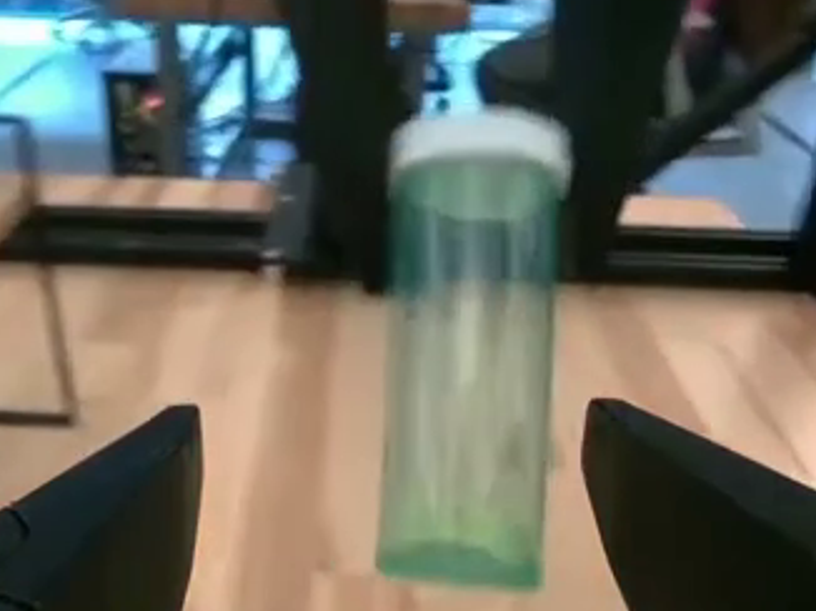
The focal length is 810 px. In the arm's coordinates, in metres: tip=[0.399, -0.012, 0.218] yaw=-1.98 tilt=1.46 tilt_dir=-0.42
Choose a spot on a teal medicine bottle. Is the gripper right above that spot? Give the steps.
Teal medicine bottle: pixel (474, 351)
Where the gripper would land: (393, 439)
Offset right in the image ~ 0.010 m
Offset up in the image ~ 0.002 m
Image right, in the arm's axes = (cos(yaw), sin(yaw)) = (cos(-1.98), sin(-1.98)) = (-0.398, -0.917)
Image up, in the arm's axes = (-sin(yaw), cos(yaw)) = (0.917, -0.398)
Move = offset right * image right + offset up * image up = 0.010 * (-0.398, -0.917) + 0.002 * (0.917, -0.398) = (-0.002, -0.010) m
New position = tip + move = (0.399, -0.012) + (-0.002, -0.010) = (0.397, -0.022) m
Length of the move = sqrt((-0.002)**2 + (-0.010)**2) = 0.010 m
Lined up (within 0.02 m)? 0.010 < 0.02, so yes
